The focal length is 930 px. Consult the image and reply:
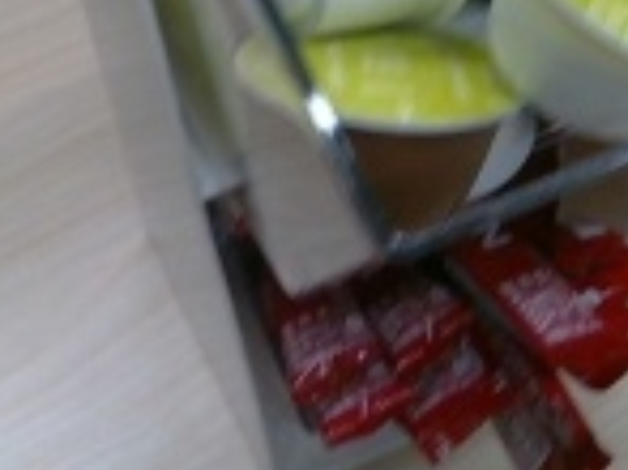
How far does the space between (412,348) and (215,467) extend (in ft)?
0.360

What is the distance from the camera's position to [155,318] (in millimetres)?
355

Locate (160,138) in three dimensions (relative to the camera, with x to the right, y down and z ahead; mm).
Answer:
(-42, -26, 246)

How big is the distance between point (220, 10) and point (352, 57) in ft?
0.092

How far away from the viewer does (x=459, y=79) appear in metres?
0.165

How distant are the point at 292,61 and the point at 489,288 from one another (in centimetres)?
11.4

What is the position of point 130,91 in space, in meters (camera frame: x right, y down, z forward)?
(-0.053, -0.041, 0.258)

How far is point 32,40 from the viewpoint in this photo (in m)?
0.448

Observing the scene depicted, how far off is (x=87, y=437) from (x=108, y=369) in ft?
0.089

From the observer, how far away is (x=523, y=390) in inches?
8.95

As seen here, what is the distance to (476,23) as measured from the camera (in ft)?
0.600

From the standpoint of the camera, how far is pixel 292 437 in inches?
12.70

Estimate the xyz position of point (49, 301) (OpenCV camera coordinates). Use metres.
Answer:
(-0.105, 0.026, 0.360)

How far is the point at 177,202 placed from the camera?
0.261 metres

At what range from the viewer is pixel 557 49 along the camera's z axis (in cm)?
14.5

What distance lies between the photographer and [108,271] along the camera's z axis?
0.368m
